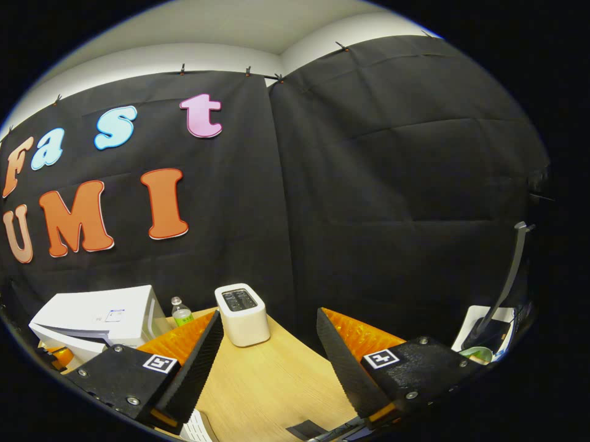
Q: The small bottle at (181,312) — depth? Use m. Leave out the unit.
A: 0.43
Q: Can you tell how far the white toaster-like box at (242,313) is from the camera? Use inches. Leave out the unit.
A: 17
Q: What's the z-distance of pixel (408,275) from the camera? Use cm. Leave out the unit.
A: 59
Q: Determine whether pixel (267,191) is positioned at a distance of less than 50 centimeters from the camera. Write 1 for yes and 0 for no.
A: 0
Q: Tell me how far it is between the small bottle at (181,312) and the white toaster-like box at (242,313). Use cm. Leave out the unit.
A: 19
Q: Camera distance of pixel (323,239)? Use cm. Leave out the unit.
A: 85
